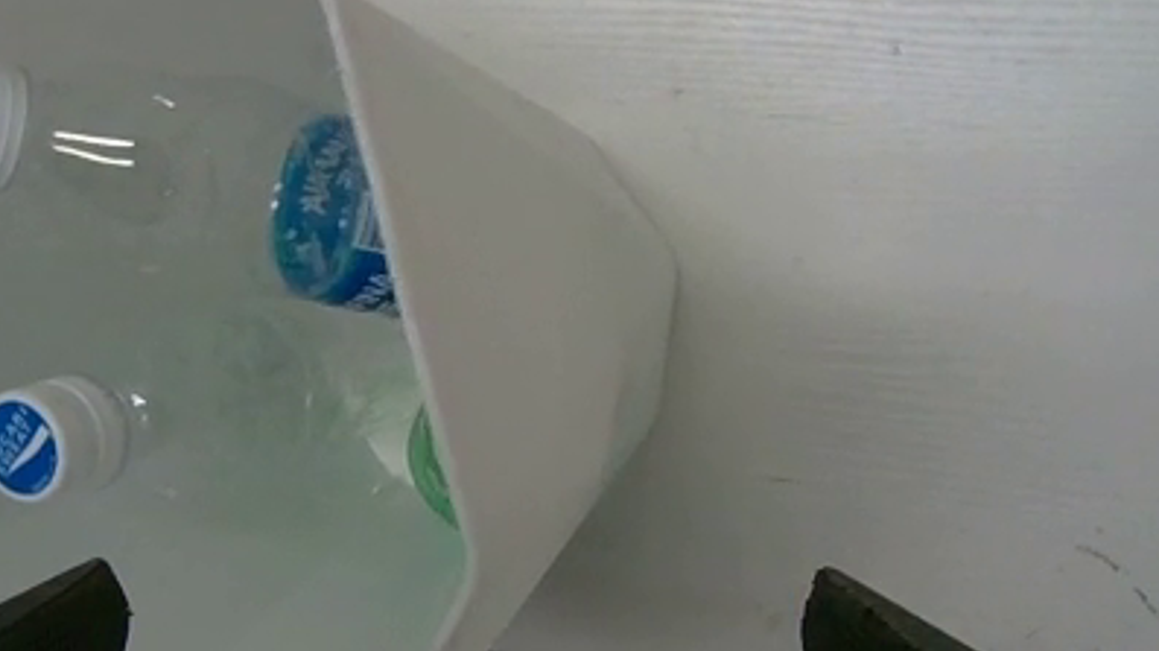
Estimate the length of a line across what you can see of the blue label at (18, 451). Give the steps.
True size ≈ 2.3 cm
Endpoints: (18, 401), (18, 494)
Size in pixels = 494 - 401 = 93 px
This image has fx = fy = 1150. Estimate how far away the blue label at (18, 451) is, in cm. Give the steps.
Depth = focal length · true size / size in pixels = 1150 · 2.3 / 93 = 28.4 cm
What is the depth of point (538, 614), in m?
0.481
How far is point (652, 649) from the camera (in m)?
0.467
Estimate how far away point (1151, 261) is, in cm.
37.9
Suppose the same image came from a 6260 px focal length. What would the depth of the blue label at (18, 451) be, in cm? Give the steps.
Depth = focal length · true size / size in pixels = 6260 · 2.3 / 93 = 154.8 cm
